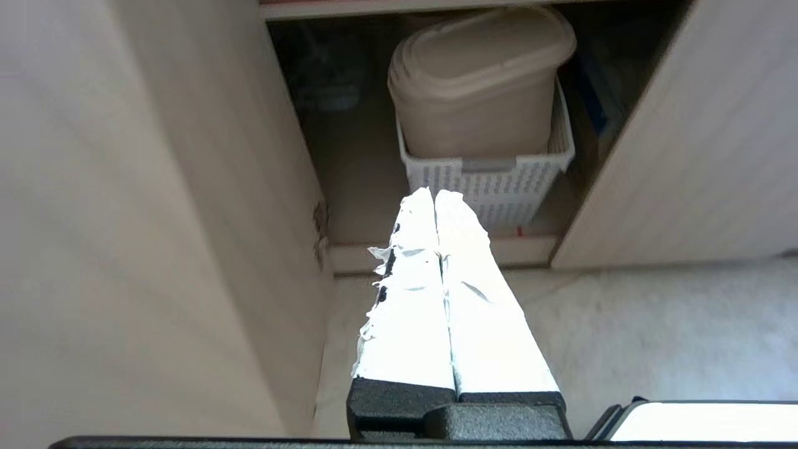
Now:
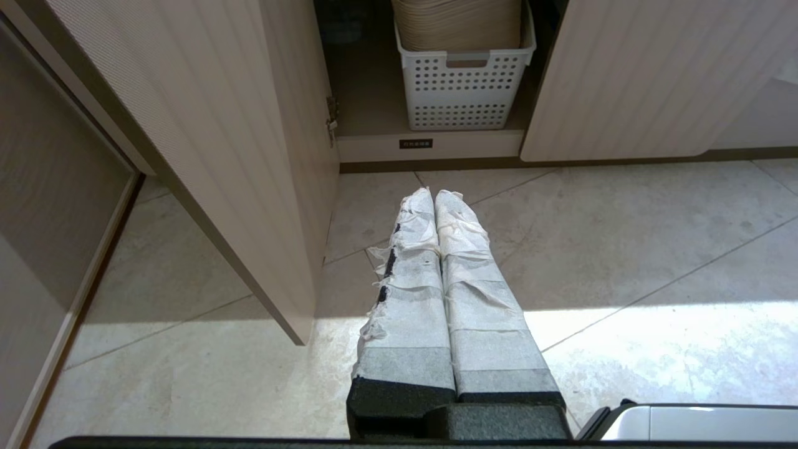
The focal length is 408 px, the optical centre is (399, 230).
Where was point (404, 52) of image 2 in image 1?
[408, 160]
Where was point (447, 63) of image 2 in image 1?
[463, 170]
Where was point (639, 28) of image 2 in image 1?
[719, 148]
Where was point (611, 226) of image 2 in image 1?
[663, 351]
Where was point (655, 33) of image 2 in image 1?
[739, 152]
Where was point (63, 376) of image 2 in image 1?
out of view
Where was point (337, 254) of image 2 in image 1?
[331, 391]
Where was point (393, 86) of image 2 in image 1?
[395, 169]
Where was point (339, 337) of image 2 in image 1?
out of view
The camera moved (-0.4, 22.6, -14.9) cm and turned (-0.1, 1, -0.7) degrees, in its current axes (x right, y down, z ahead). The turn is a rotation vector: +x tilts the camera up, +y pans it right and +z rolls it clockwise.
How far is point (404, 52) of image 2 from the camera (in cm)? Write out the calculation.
Match in image 1: (408, 160)
Lens distortion: small
Without the rotation = (408, 160) rotated by (0.1, -1, 0.7) degrees = (402, 159)
Shift in y = 159 - 52 = 107 px
Pixels from centre = 159 - 230 = -71 px
Depth = (focal length · move down - pixels from centre · move ahead) / shift = (408 · 22.6 - (-71) · (-14.9)) / 107 = (9220.8 - 1057.9) / 107 = 8162.9 / 107 = 76.3 cm
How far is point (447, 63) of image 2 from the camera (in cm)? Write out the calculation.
Match in image 1: (463, 170)
Lens distortion: small
Without the rotation = (463, 170) rotated by (0.1, -1, 0.7) degrees = (456, 170)
Shift in y = 170 - 63 = 107 px
Pixels from centre = 170 - 230 = -60 px
Depth = (focal length · move down - pixels from centre · move ahead) / shift = (408 · 22.6 - (-60) · (-14.9)) / 107 = (9220.8 - 894) / 107 = 8326.8 / 107 = 77.8 cm
